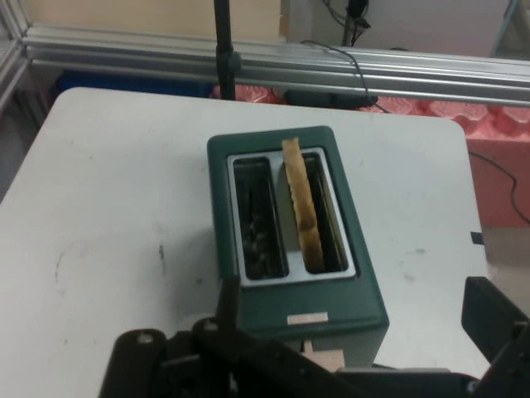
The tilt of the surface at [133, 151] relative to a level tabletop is 0°.
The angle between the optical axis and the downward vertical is 39°.
